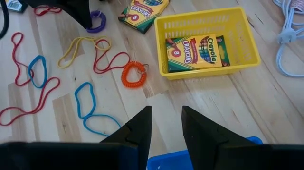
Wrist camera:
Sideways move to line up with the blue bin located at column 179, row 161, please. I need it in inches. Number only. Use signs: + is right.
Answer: +1.3
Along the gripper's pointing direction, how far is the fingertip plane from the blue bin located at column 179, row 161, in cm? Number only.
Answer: 9.4
